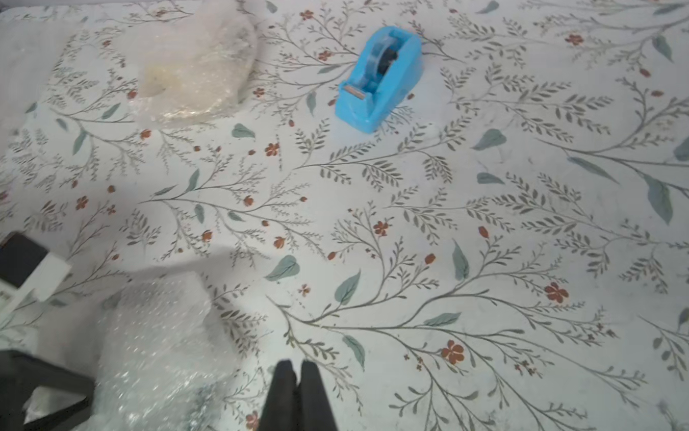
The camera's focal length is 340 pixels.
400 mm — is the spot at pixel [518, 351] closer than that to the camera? Yes
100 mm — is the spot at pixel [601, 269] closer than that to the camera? No
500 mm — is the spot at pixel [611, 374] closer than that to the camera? Yes
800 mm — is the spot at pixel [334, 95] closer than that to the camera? Yes
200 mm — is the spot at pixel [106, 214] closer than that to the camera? No
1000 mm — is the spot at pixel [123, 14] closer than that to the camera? Yes
